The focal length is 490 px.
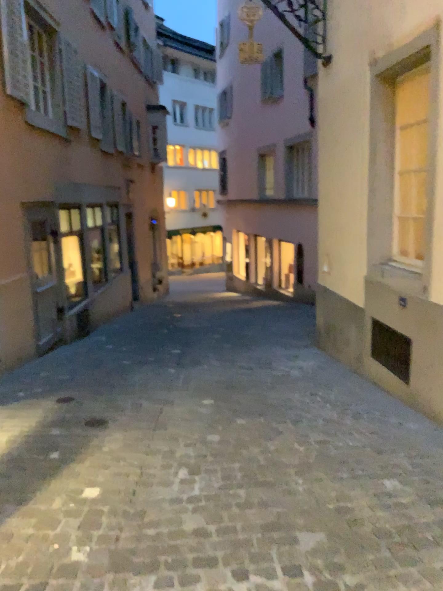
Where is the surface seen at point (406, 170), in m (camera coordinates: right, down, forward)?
(1.65, -1.05, 4.38)

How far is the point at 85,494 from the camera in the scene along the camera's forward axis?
269 centimetres

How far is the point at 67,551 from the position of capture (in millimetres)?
2178

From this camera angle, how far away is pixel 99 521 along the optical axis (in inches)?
95.1

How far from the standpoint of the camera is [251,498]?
2.61m

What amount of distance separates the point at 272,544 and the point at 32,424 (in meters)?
2.37

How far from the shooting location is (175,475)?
291cm

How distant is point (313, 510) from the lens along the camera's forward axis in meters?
2.46

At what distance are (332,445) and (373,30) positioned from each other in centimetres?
361

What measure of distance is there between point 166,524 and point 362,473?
3.82 feet

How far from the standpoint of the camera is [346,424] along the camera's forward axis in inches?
142

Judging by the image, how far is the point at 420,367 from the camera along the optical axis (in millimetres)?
3732

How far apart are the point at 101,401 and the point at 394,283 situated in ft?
9.08

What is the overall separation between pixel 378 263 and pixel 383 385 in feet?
3.76

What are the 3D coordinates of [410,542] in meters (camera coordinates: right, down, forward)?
(0.83, 1.11, 2.15)

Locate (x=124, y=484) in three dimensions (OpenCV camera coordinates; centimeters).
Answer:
(-55, 111, 280)

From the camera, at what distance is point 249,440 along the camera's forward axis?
11.1ft

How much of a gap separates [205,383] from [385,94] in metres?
3.24
